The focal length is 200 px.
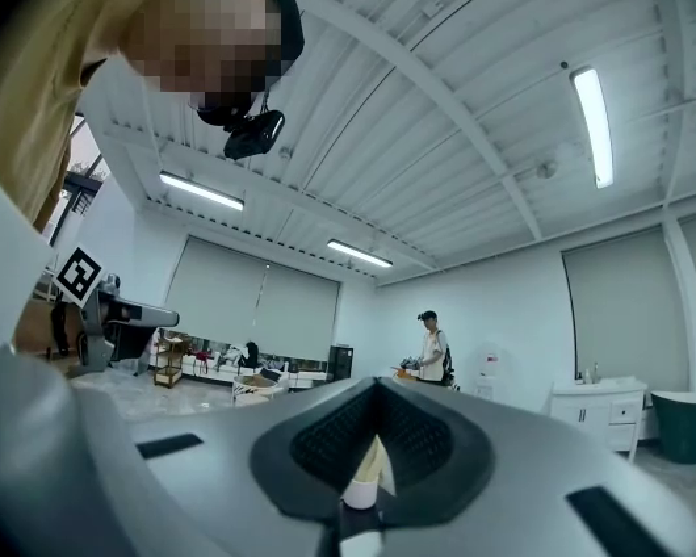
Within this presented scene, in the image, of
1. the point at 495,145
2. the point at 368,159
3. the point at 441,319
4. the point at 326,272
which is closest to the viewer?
the point at 495,145

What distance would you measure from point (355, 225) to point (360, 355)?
3.050m

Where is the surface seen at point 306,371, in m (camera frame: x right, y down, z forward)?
(-0.914, 1.960, 4.020)

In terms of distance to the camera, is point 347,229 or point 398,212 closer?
point 398,212

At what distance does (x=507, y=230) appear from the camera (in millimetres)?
2201

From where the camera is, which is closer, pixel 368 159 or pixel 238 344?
pixel 368 159

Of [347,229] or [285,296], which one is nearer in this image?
[347,229]

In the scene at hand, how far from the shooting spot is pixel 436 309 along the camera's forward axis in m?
3.335

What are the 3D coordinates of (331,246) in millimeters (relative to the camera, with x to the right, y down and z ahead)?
(-237, -457, 2821)

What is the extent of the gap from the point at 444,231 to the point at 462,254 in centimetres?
68.9

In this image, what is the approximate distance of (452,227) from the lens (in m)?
2.470

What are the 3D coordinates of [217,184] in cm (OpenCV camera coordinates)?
(-180.5, -125.8, 237.5)

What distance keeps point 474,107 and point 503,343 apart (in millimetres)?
2762

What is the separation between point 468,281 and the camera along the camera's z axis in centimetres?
291.5

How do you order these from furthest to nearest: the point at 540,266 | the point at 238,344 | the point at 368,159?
the point at 238,344 > the point at 540,266 > the point at 368,159

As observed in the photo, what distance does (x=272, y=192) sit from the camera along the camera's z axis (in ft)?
7.331

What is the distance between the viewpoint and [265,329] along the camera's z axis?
152.52 inches

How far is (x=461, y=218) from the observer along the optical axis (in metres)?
2.243

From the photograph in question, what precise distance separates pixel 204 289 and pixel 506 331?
5108 millimetres

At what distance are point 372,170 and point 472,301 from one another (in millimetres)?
2447

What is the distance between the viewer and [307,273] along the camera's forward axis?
4.470 m

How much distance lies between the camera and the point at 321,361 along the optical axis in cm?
422.9

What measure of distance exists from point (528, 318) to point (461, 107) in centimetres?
255.1
